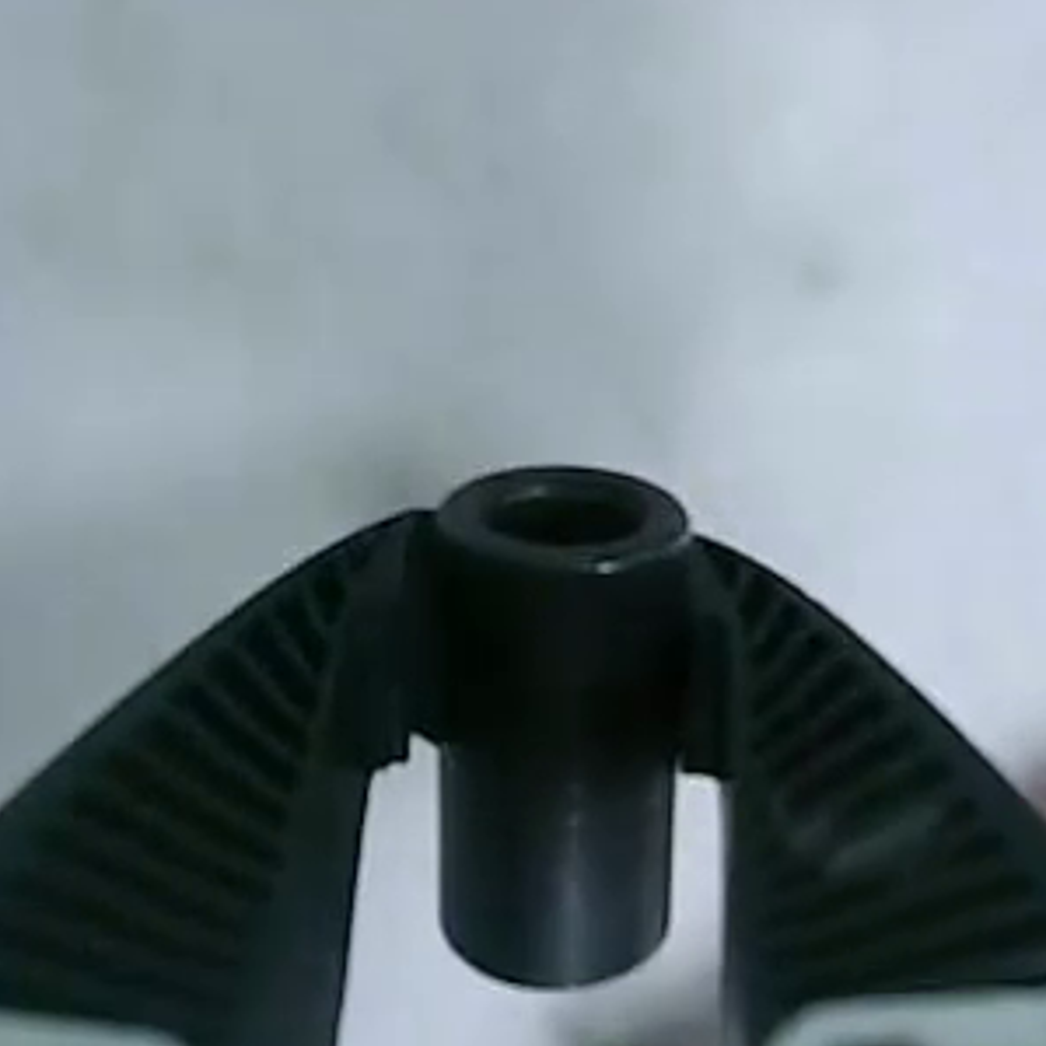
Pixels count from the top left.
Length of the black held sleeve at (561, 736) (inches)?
1.6

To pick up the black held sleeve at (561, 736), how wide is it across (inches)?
0.9

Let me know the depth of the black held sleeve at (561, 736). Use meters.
0.122

